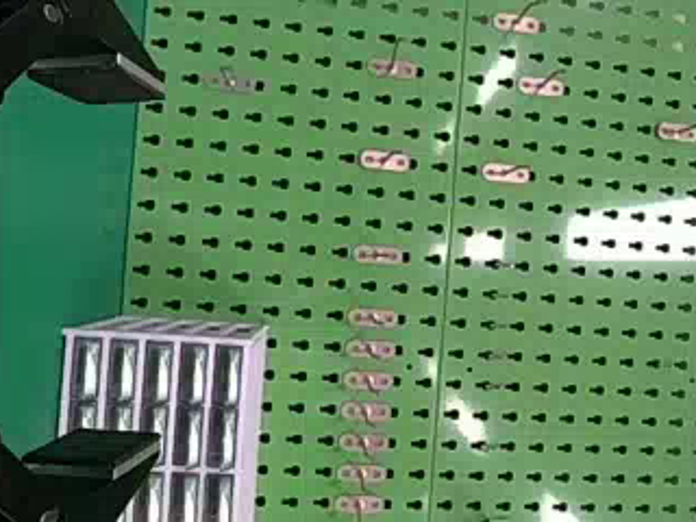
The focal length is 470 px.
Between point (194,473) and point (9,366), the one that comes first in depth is point (9,366).
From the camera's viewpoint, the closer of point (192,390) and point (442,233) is point (192,390).
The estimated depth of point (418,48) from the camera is 74.9 cm.
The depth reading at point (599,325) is 75.5 cm.
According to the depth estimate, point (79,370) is 59.1 cm from the camera.
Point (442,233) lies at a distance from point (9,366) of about 57.5 cm.
